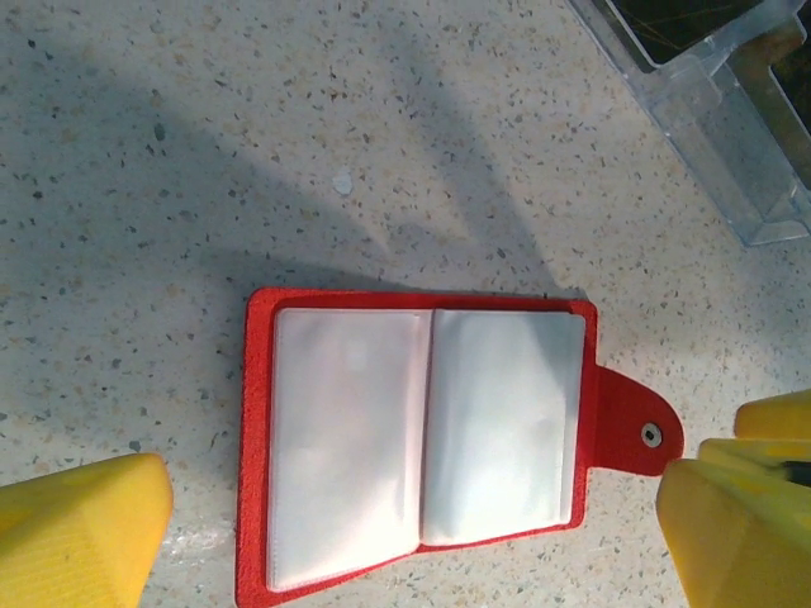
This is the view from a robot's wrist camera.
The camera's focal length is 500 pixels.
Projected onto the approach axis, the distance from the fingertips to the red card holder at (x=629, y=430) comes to 95 millimetres.
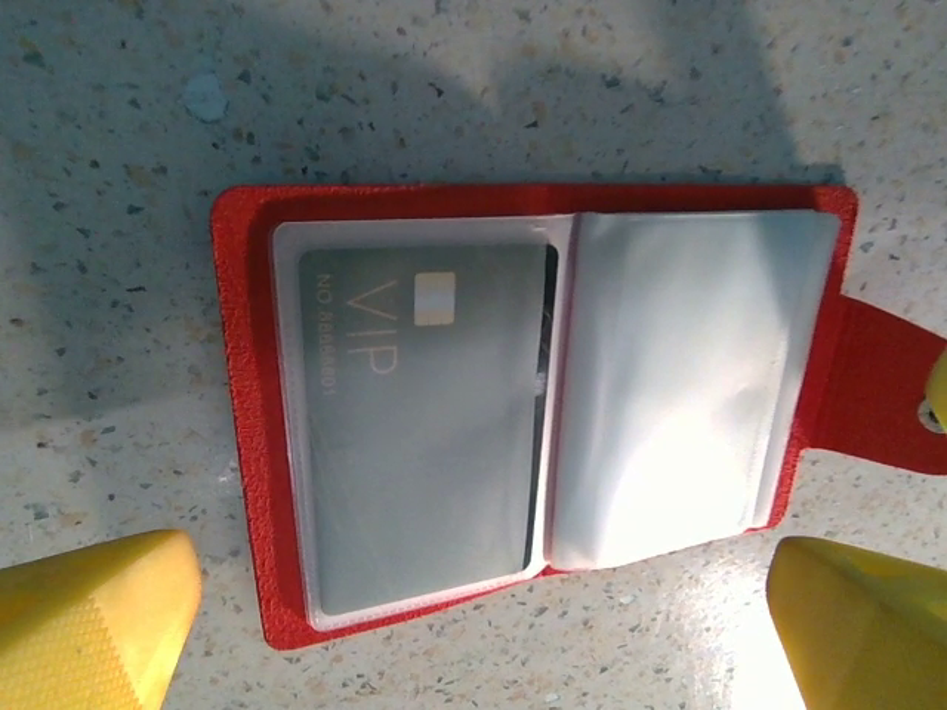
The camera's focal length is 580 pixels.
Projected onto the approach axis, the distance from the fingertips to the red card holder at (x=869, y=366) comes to 72 millimetres.
